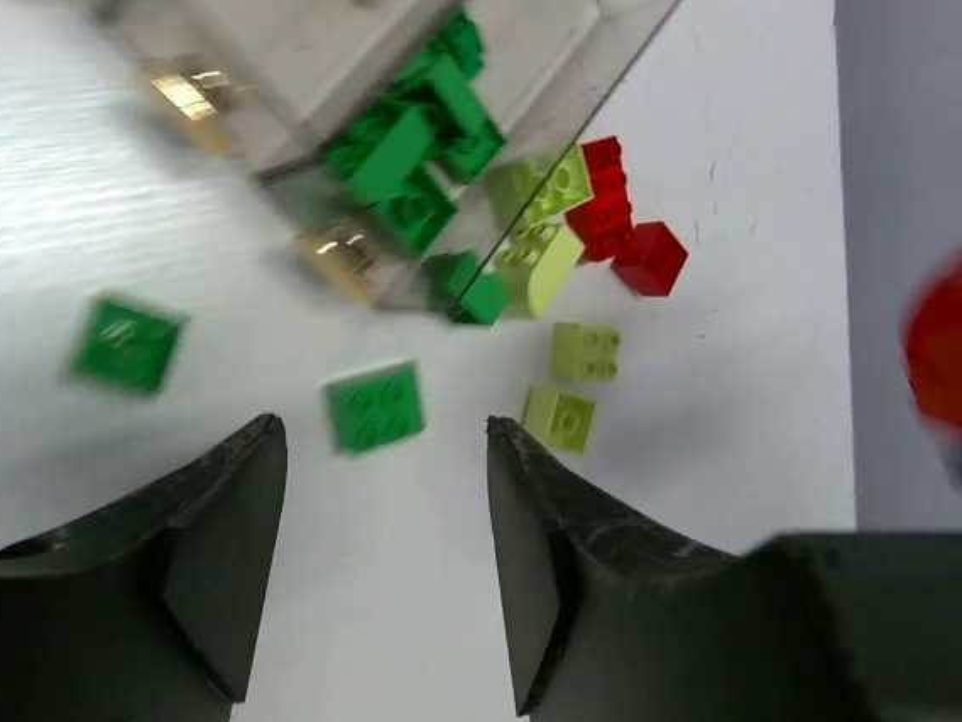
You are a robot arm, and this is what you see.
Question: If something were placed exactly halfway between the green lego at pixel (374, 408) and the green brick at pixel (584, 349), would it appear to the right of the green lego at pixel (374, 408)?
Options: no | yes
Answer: yes

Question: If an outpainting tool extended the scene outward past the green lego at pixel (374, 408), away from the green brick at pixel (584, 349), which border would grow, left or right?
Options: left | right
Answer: left

